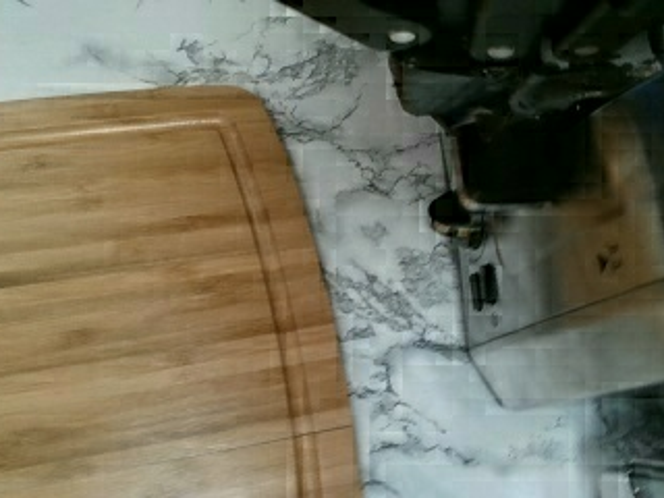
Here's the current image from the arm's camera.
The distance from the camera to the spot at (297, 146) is 324 millimeters.
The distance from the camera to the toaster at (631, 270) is 161 millimeters.
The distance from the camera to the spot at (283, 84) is 332 millimeters.
